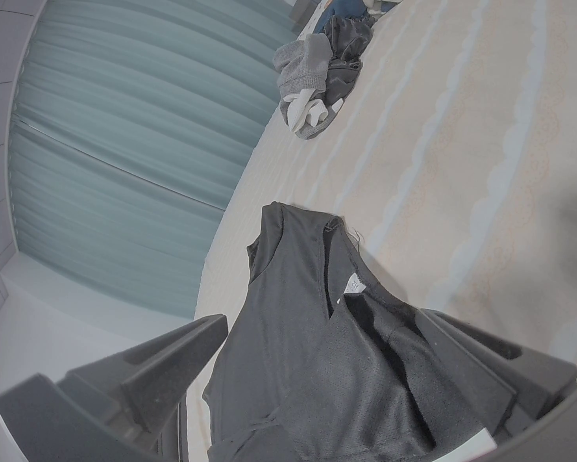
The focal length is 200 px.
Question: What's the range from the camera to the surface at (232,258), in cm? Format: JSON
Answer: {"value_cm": 67.1}

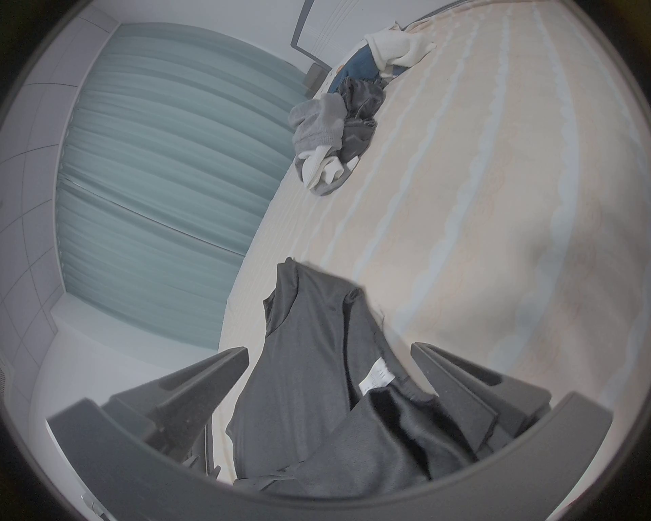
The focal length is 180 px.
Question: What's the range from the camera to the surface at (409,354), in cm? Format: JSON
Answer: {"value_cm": 11.8}

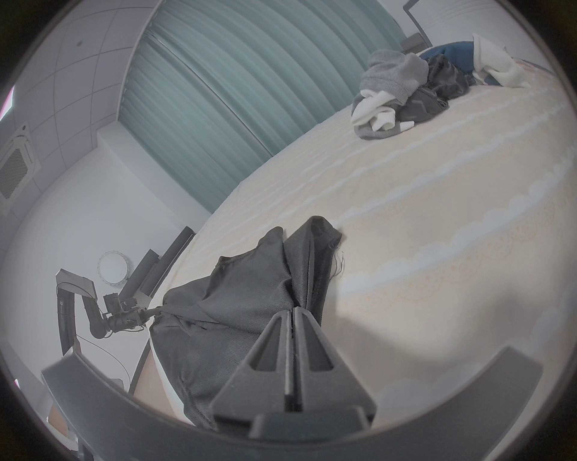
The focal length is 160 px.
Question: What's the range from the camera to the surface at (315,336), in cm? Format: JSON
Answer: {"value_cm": 6.4}

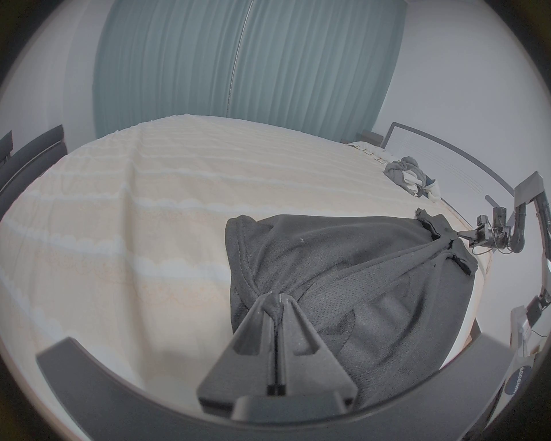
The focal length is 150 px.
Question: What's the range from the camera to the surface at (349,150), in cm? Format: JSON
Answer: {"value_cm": 92.1}

